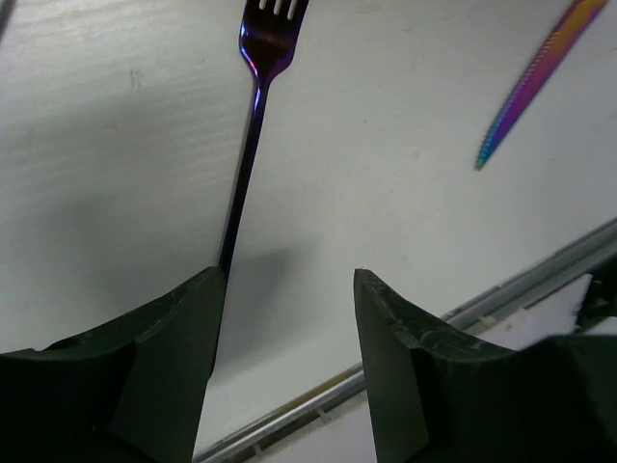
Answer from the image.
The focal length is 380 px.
The spot at pixel [159, 168]: how much farther than the spot at pixel [181, 324], in m? -> 0.051 m
camera to the purple fork at [252, 126] distance pls
Measure in m. -> 0.160 m
The iridescent knife at [535, 83] is how far from the camera, in m? -> 0.229 m
Roughly how far is the iridescent knife at [535, 83] from the table at [405, 222] in the actual scene, in m? -> 0.117 m
what is distance of the table at [405, 222] to the camera
Measure in m. -> 0.227 m
How far into the scene is the spot at pixel [338, 344], counting from the camera, in m? -> 0.242 m
Calculate the distance from the purple fork at [252, 126] to the spot at pixel [338, 344]. Measure in m. -> 0.149 m
Please tell me the depth of the spot at pixel [609, 117] as seen from the camera. Measure in m. -> 0.288 m
